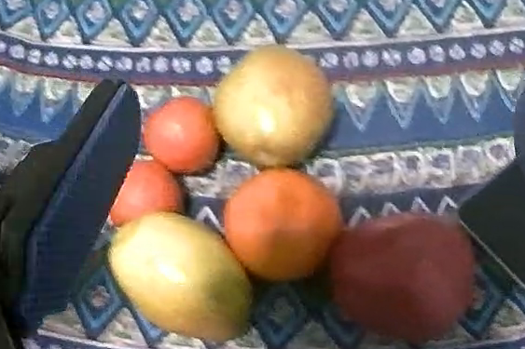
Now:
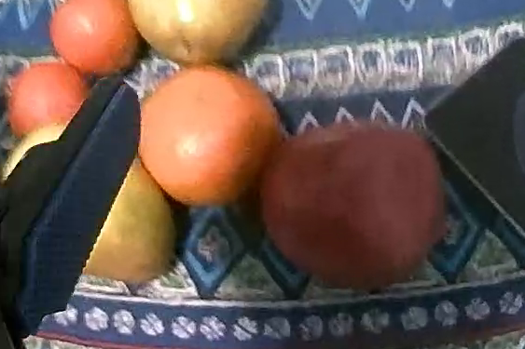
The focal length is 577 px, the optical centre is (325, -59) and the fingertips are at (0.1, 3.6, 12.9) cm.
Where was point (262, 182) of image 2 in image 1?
[323, 263]
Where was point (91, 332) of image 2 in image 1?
out of view
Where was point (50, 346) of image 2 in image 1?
out of view
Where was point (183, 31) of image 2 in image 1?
[265, 141]
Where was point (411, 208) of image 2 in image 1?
[446, 278]
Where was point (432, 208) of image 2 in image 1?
[462, 279]
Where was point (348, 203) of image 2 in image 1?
[394, 275]
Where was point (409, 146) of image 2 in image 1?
[445, 231]
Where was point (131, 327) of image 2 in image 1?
out of view
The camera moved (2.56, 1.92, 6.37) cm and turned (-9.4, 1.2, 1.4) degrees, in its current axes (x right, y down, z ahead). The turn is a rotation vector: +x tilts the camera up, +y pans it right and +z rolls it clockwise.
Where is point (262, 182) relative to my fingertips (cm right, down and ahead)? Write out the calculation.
In image 1: (323, 263)
Lens distortion: too large to triangulate
Estimated depth ~ 21.6 cm
Right of the camera ~ -2.5 cm
Down from the camera ~ 9.7 cm
Offset = (right, down, depth) - fingertips = (-2.5, 9.7, 21.6) - (0.1, 3.6, 12.9) = (-2.6, 6.1, 8.7) cm
Between the fingers? no
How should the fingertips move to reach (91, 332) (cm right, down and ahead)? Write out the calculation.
In image 1: out of view, so can't triangulate
Estimated depth ~ 20.3 cm
Right of the camera ~ -10.7 cm
Down from the camera ~ 18.0 cm
Offset = (right, down, depth) - fingertips = (-10.7, 18.0, 20.3) - (0.1, 3.6, 12.9) = (-10.8, 14.4, 7.4) cm
Between the fingers? no
